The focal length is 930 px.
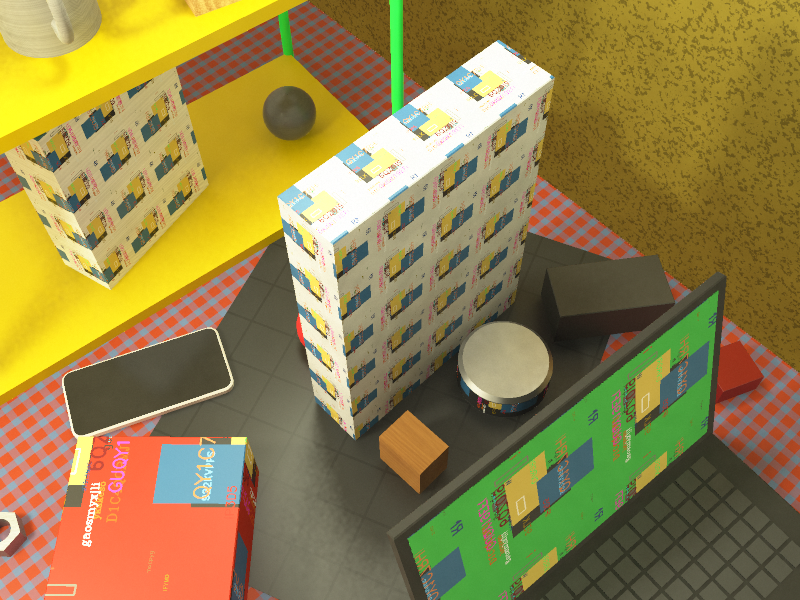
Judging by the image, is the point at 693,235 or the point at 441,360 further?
the point at 693,235

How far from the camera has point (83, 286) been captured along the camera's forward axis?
89.5 cm

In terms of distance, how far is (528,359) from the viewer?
0.824 meters

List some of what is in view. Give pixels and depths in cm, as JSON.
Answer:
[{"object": "box", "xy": [605, 297], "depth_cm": 84.6}, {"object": "can", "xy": [504, 369], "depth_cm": 81.8}]

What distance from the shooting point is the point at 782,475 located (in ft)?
2.626

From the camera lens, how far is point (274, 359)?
2.840 ft

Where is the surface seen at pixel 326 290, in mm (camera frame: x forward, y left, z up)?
(633, 50, 7)

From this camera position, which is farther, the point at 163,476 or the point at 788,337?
the point at 788,337

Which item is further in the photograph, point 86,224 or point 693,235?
point 693,235

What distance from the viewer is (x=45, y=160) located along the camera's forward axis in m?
0.736

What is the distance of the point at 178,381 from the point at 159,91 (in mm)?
260

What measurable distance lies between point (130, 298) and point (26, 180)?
0.151 metres

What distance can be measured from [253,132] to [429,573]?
55.7 centimetres

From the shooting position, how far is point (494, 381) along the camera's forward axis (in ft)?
2.664

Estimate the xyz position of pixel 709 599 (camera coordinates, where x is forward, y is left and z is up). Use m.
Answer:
(0.731, -0.244, -0.236)

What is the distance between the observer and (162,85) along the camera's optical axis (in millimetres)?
820

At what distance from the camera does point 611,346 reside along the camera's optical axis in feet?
2.857

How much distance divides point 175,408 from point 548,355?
0.338 meters
